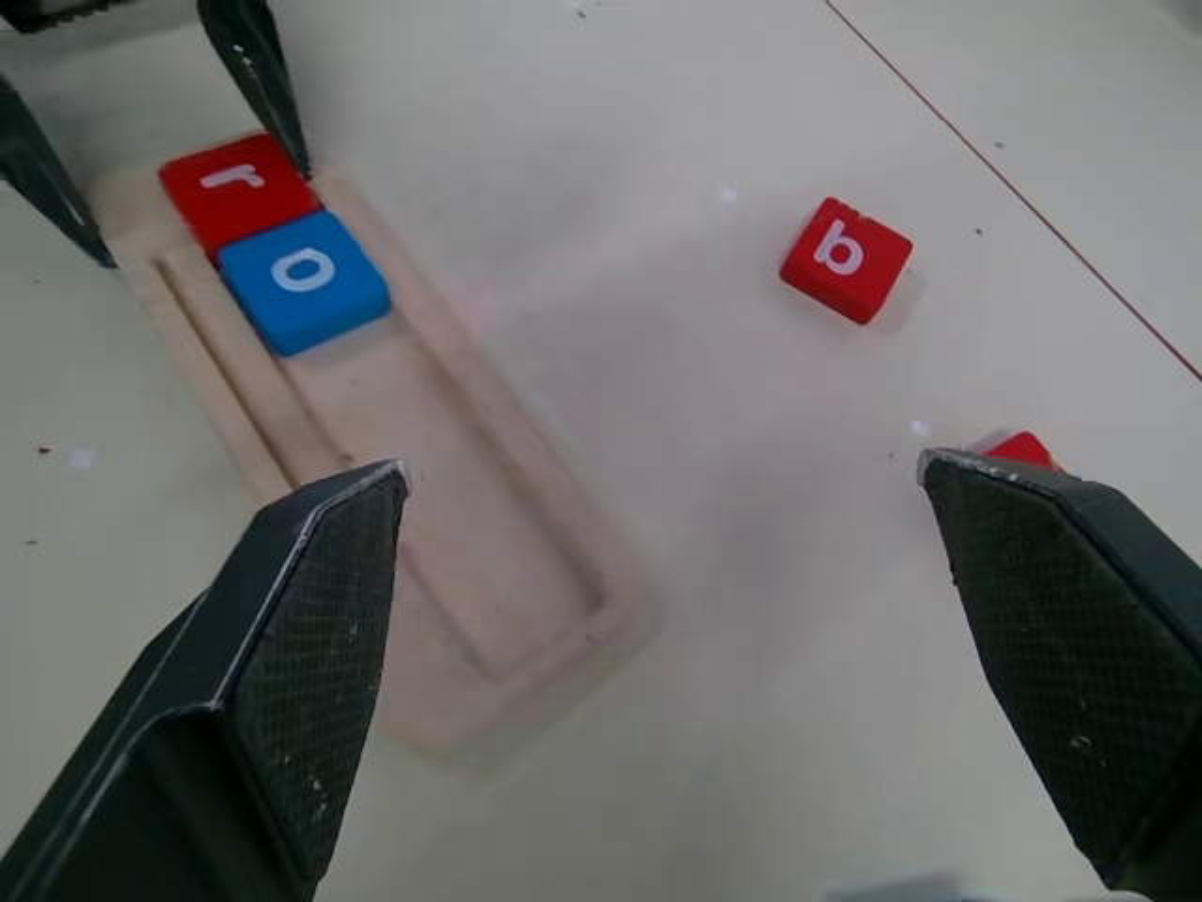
Work out the camera-relative left/right, up/down and forward/back move that takes the blue block at column 303, row 280 to the spot where the wooden tray at column 519, row 581 is.
[1] 2.2 in to the left, 2.8 in down, 0.8 in back [2] 2.2 in to the left, 2.8 in up, 0.8 in back [3] 2.2 in to the right, 2.8 in down, 0.8 in back [4] 2.2 in to the right, 2.8 in up, 0.8 in back
3
From what you can see, is the blue block at column 303, row 280 too wide to fit between fingers opened to 2 in?
[1] Yes [2] No
2
